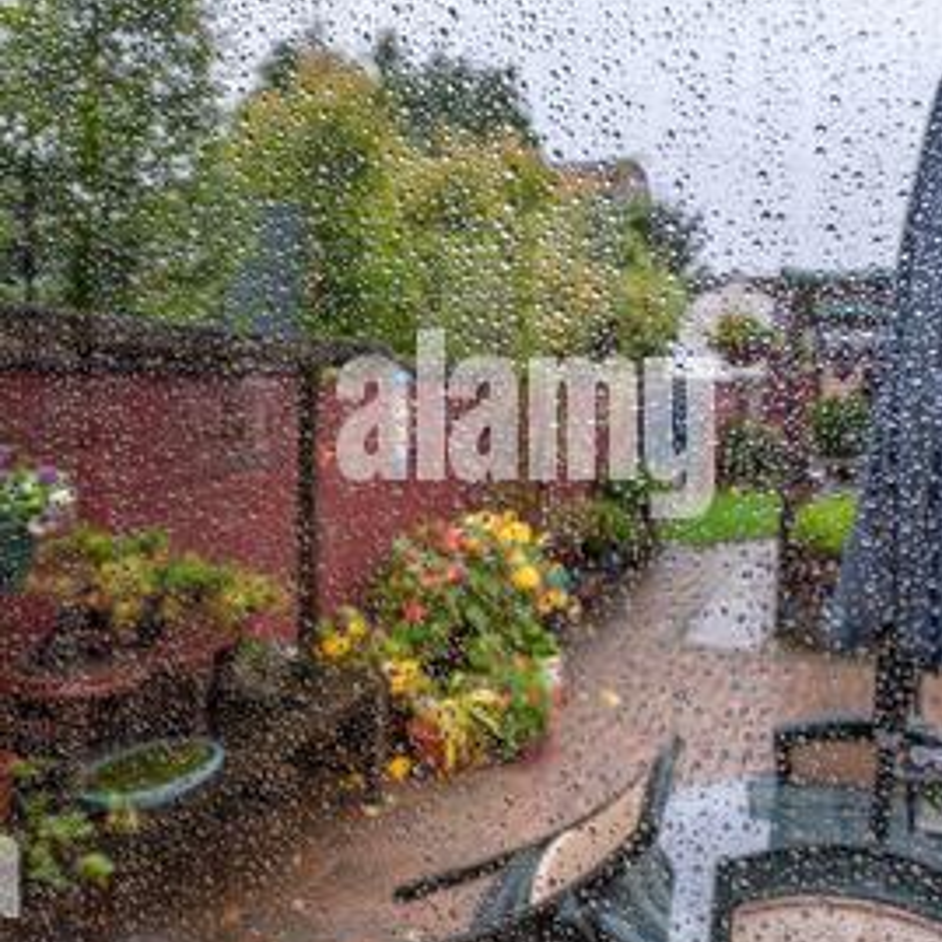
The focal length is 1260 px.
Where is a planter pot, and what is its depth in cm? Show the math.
Position in the image: (148, 789)
Endpoints: (78, 796), (225, 758)
Size in the image = sqrt((225 - 78)^2 + (796 - 758)^2) = 152 px
Physical size ≈ 37.9 cm
Distance from the camera = focal length * physical size / size in the image = 1260 * 37.9 / 152 = 314.2 cm
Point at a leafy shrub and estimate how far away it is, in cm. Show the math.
Position in the image: (148, 586)
Endpoints: (40, 569), (278, 604)
Size in the image = sqrt((278 - 40)^2 + (604 - 569)^2) = 241 px
Physical size ≈ 67.2 cm
Distance from the camera = focal length * physical size / size in the image = 1260 * 67.2 / 241 = 351.3 cm
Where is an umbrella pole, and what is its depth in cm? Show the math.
Position in the image: (891, 723)
Endpoints: (880, 842), (898, 646)
Size in the image = sqrt((898 - 880)^2 + (842 - 646)^2) = 197 px
Physical size ≈ 45.7 cm
Distance from the camera = focal length * physical size / size in the image = 1260 * 45.7 / 197 = 292.3 cm
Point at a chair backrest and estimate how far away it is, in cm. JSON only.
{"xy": [856, 754], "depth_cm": 346.0}
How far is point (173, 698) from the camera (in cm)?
376.8
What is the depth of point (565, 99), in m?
2.876
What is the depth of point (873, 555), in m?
2.822
